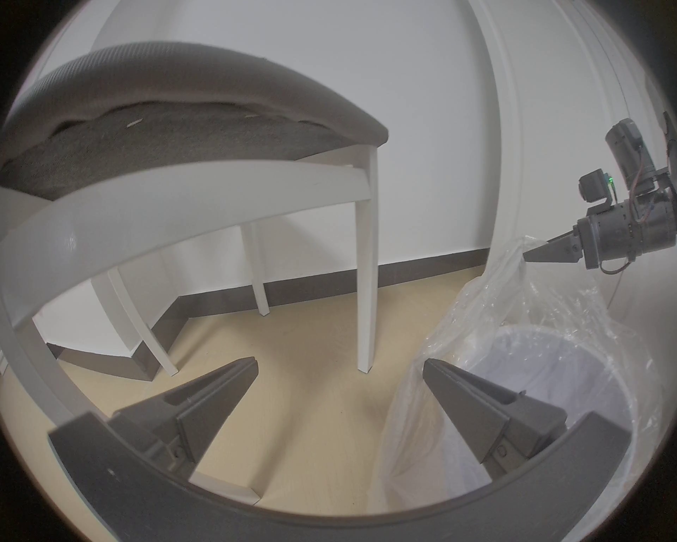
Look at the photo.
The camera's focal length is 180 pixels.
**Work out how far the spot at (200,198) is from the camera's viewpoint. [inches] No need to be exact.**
approximately 3 inches

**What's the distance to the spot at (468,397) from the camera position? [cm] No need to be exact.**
approximately 5 centimetres

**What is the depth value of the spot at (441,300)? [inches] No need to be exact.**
approximately 23 inches

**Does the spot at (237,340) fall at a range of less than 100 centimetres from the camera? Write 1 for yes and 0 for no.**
1

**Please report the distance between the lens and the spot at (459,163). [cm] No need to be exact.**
approximately 56 centimetres

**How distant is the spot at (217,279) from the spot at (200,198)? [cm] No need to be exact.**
approximately 56 centimetres

